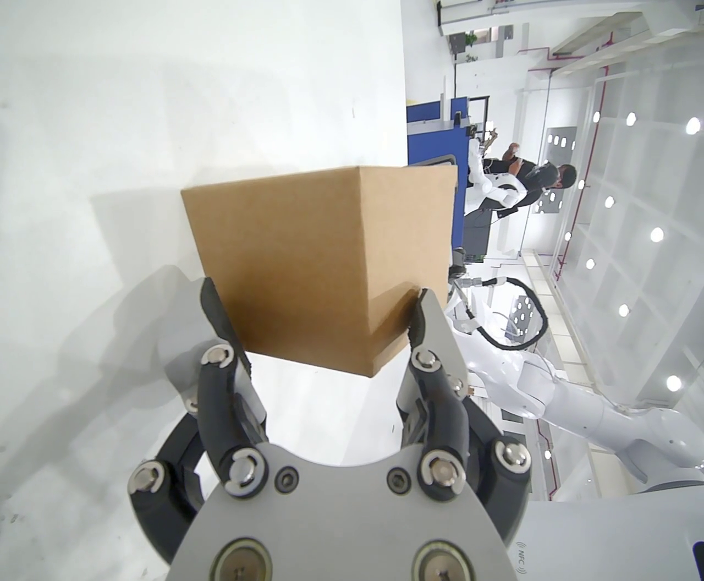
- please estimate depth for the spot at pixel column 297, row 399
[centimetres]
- 21 cm
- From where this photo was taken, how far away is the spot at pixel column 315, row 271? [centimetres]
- 10 cm
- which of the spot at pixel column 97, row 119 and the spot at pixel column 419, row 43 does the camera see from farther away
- the spot at pixel column 419, row 43
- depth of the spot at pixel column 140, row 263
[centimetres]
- 10 cm
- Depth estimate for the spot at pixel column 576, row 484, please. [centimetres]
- 394 cm
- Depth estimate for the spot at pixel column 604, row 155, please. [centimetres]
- 481 cm
